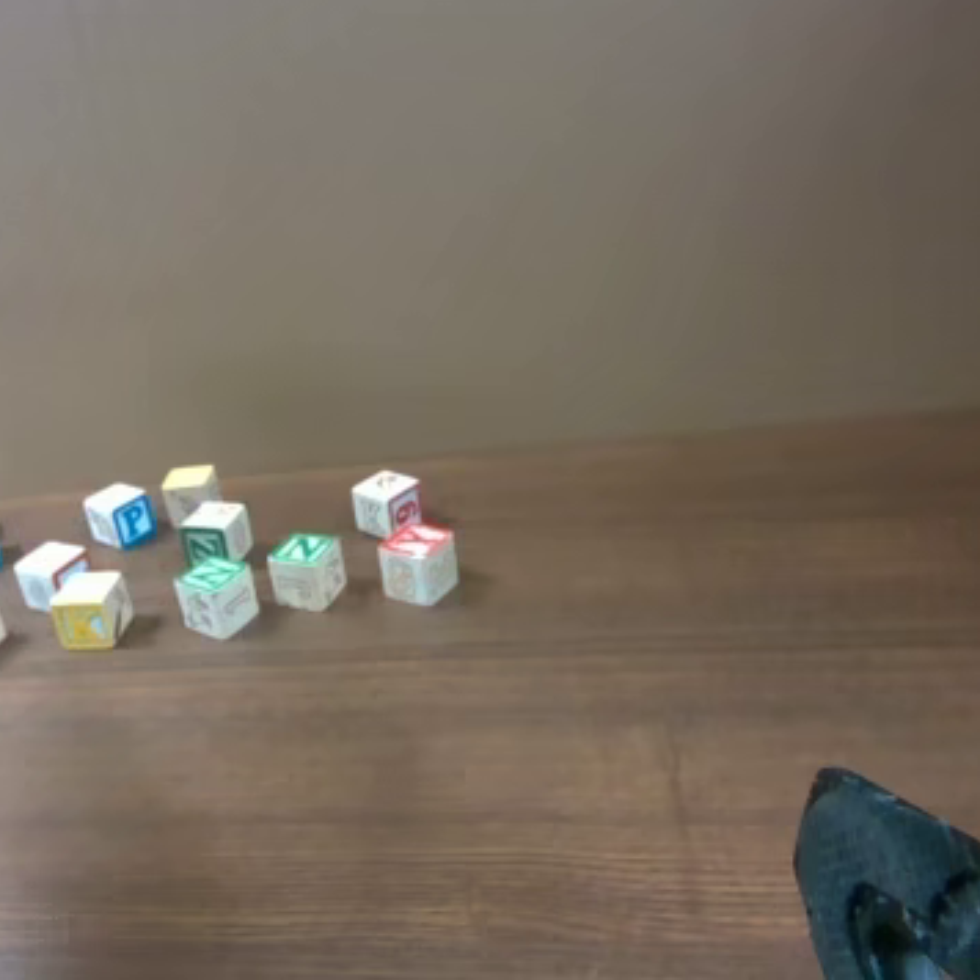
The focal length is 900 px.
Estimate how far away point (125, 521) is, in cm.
57.0
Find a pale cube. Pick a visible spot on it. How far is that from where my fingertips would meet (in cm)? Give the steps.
Where the fingertips would meet: pixel (366, 810), depth: about 9.5 cm
Pale cube: pixel (216, 590), depth: about 45.7 cm
Forward = object depth - fingertip depth = 45.7 - 9.5 = 36.2 cm
Right of the fingertips: about -7.8 cm
Down from the fingertips: about 2.0 cm
Straight-line distance = sqrt(forward^2 + right^2 + down^2) = sqrt(36.2^2 + (-7.8)^2 + 2.0^2) = 37.1 cm
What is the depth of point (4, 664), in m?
0.471
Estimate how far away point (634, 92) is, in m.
0.531
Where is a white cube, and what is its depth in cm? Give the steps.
Pixel: (56, 562)
Edge pixels: (24, 595), (71, 545)
Size in pixels = sqrt((71 - 24)^2 + (595 - 545)^2) = 69 px
True size: about 3.8 cm
Distance = focal length * true size / size in pixels = 900 * 3.8 / 69 = 49.6 cm
